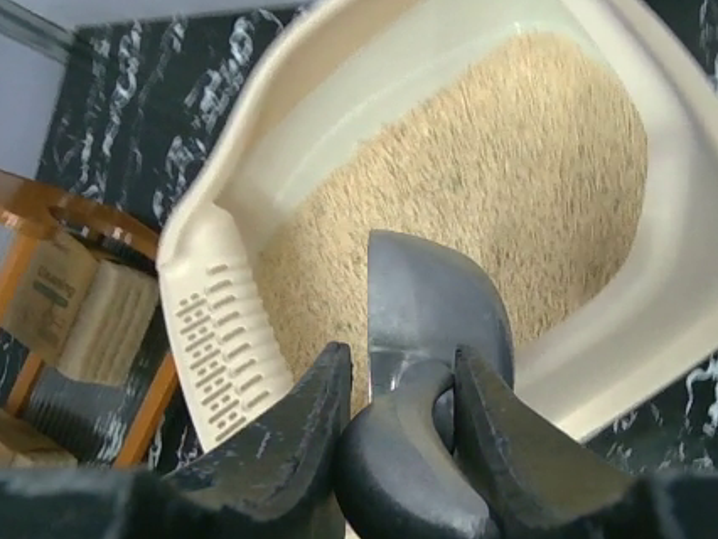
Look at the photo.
closer to viewer the spot at pixel [262, 91] vs the spot at pixel [90, 319] ... The spot at pixel [262, 91].
direct distance the spot at pixel [98, 218]–the spot at pixel [56, 26] ... 13.4 inches.
measured depth of the spot at pixel [501, 464] ... 3.2 inches.
straight-line distance the spot at pixel [262, 91] to the spot at pixel [90, 319] ... 10.2 inches.
farther target (the spot at pixel [98, 218], the spot at pixel [310, 519]) ... The spot at pixel [98, 218].
camera-nearest of the spot at pixel [452, 415] and the spot at pixel [56, 26] ... The spot at pixel [452, 415].
dist the spot at pixel [310, 519] to the spot at pixel [501, 464] ... 1.0 inches.
